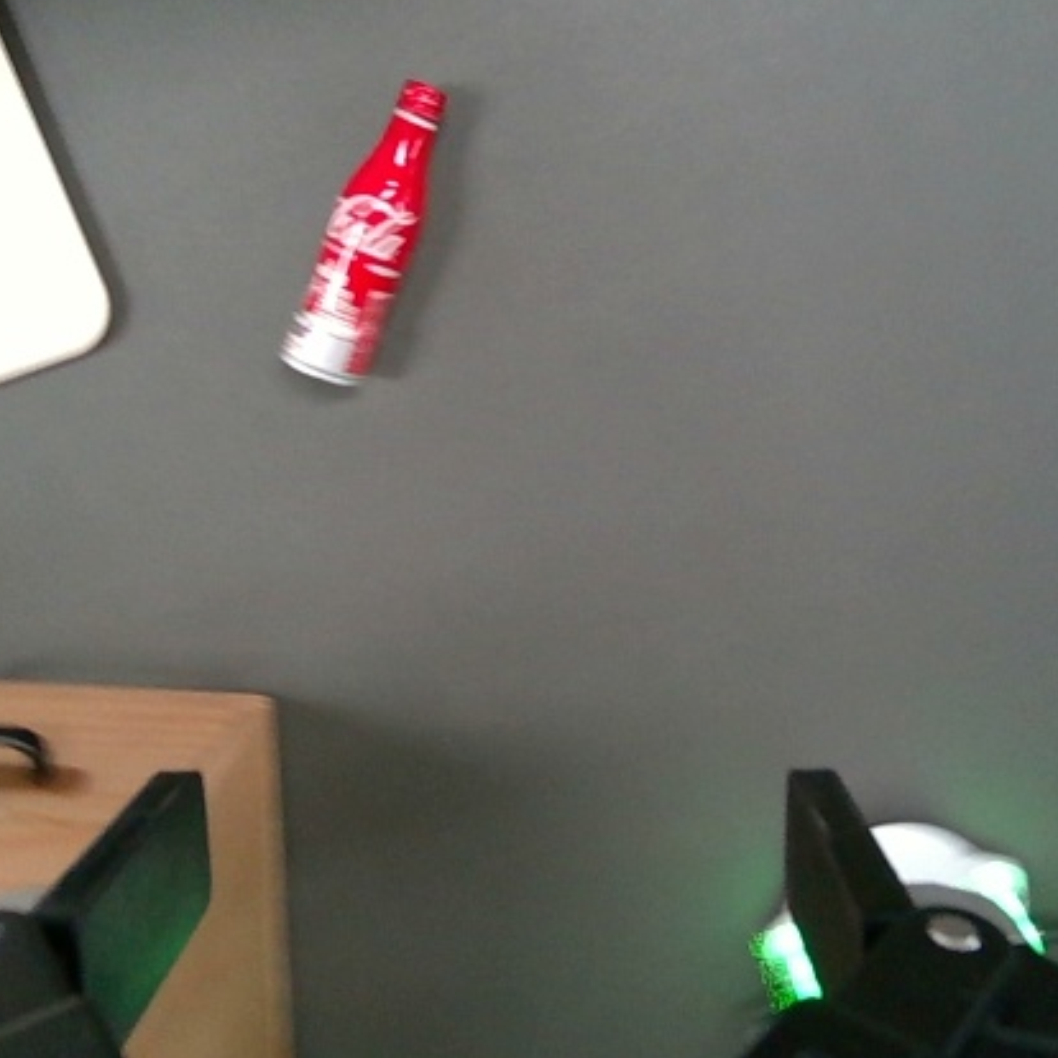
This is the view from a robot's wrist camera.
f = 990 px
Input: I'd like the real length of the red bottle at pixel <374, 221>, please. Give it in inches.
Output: 7.3 inches.
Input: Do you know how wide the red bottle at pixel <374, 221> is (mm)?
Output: 49 millimeters.
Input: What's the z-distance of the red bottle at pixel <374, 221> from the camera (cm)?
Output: 57.9 centimeters.
